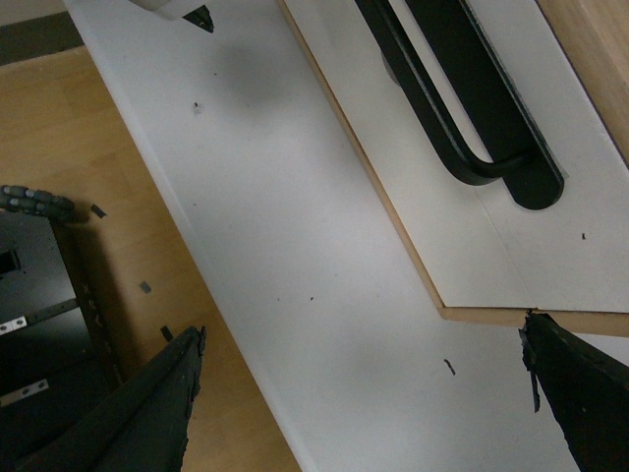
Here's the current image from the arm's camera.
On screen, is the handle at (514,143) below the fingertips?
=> No.
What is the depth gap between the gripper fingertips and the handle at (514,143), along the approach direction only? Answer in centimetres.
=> 10 cm.
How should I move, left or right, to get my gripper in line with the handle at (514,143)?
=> Right.
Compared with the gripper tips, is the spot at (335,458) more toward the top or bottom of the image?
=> Bottom.
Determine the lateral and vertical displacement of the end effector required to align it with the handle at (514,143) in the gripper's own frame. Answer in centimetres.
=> Right by 8 cm; up by 2 cm.
